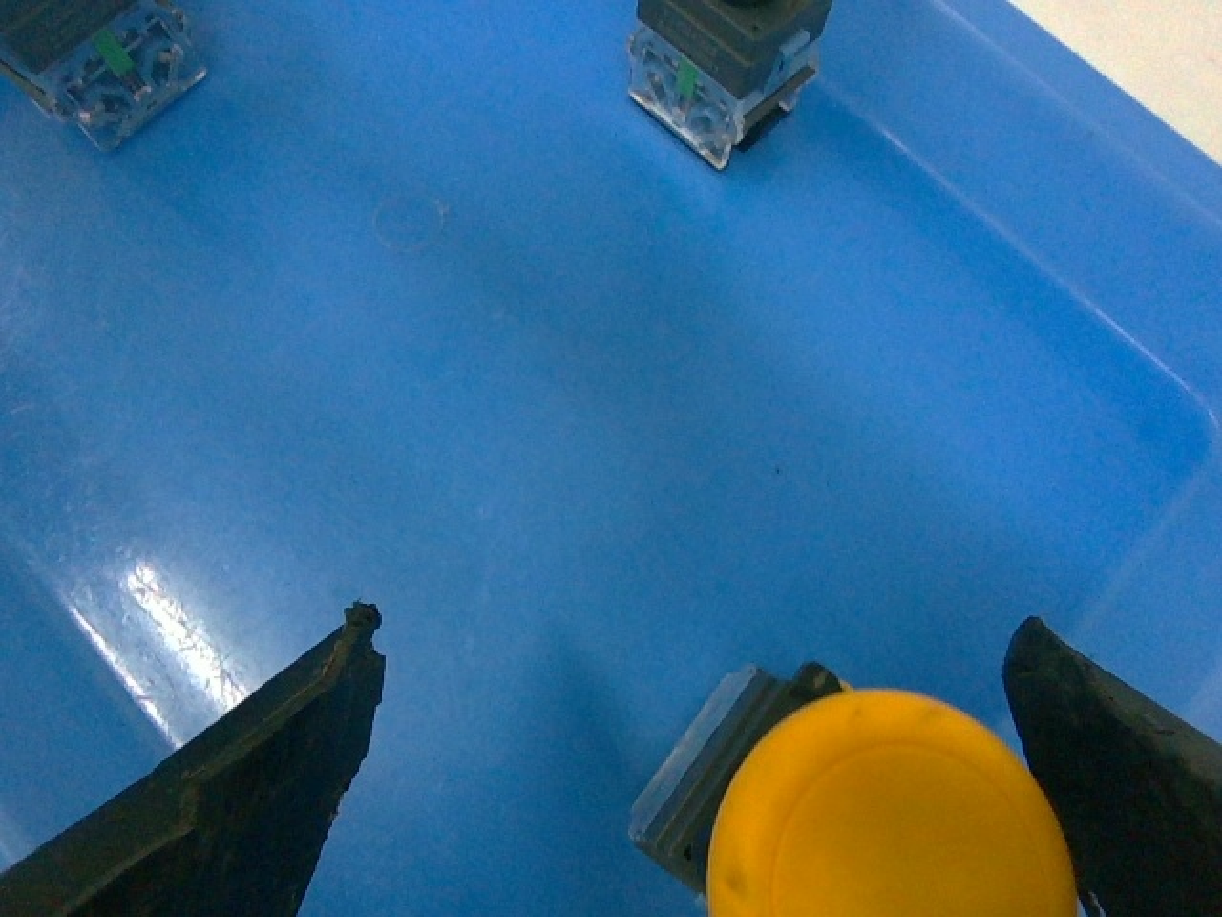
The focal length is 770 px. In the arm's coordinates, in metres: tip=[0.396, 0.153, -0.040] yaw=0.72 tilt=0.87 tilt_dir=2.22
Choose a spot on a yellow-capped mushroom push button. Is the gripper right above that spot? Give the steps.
Yellow-capped mushroom push button: at (890, 803)
Going straight down, the gripper lands at: (648, 676)
Gap right in the picture ~ 0.016 m
Gap up in the picture ~ -0.018 m
Picture right, in the arm's axes = (cos(yaw), sin(yaw)) = (cos(0.72), sin(0.72)) = (0.752, 0.659)
Picture up, in the arm's axes = (-sin(yaw), cos(yaw)) = (-0.659, 0.752)
Move = gap right * picture right + gap up * picture up = 0.016 * (0.752, 0.659) + (-0.018) * (-0.659, 0.752) = (0.024, -0.003) m
New position = tip + move = (0.396, 0.153) + (0.024, -0.003) = (0.420, 0.150) m
Length of the move = sqrt(0.024**2 + (-0.003)**2) = 0.024 m
Lined up (within 0.02 m)? 0.024 >= 0.02, so no
